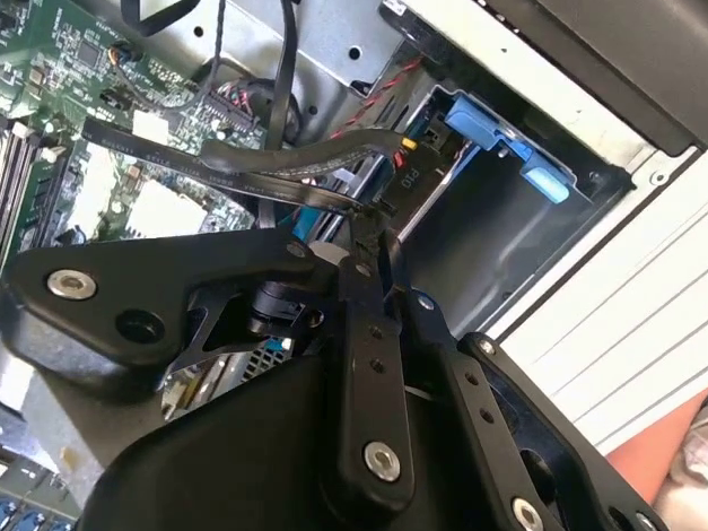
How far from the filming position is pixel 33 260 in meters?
0.070

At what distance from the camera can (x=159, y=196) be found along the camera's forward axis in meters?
0.301

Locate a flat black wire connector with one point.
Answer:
[383,203]

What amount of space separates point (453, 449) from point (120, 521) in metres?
0.052

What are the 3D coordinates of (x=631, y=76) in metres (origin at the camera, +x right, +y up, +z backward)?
(0.074, 0.051, -0.118)

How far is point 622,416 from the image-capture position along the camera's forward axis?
0.401 m

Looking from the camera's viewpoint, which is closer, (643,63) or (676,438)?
(643,63)

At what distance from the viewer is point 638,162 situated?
0.130 m

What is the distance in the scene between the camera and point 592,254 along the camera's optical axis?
0.147m

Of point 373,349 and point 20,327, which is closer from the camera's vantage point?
point 20,327

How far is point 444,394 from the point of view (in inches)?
3.46

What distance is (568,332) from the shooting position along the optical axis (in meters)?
0.362

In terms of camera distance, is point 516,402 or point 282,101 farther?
point 282,101

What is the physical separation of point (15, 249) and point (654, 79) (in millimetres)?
370

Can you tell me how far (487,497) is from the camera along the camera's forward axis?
0.215 feet

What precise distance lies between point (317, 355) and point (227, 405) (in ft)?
0.083

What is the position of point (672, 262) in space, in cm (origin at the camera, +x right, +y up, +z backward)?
(23.4, 0.2, -32.5)
